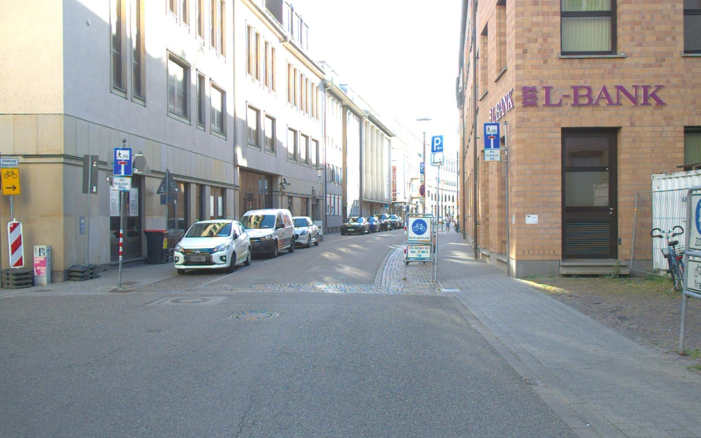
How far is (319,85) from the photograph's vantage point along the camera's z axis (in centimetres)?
4896

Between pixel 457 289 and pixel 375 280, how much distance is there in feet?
7.32

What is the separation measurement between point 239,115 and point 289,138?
10.5m

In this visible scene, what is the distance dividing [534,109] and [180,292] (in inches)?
367

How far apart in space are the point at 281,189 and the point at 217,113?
11.2 metres

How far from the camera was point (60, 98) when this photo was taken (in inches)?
610

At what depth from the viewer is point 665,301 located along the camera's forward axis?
10568 mm

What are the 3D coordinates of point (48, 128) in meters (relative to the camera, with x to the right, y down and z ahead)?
(-7.48, -2.14, 15.62)

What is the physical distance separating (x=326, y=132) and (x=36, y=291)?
38290mm

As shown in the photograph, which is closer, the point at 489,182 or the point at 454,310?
the point at 454,310

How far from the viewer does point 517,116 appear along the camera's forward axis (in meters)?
15.4

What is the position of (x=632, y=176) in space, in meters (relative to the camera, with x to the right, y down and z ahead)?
(6.96, -0.99, 15.22)

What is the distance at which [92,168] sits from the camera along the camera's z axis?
52.7 feet

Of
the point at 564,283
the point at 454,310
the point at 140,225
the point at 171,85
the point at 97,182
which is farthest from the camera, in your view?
the point at 171,85

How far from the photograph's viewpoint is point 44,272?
1533cm

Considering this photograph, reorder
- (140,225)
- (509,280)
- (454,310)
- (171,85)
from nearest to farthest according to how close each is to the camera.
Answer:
(454,310), (509,280), (140,225), (171,85)

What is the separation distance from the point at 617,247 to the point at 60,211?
13.9m

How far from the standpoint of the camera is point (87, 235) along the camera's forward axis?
662 inches

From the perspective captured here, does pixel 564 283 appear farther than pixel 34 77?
No

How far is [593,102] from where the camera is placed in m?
15.1

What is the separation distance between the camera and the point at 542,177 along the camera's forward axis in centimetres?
1535

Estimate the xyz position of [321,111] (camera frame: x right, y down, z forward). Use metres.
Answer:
(-2.28, -8.23, 49.99)

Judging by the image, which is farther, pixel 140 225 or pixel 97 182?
pixel 140 225
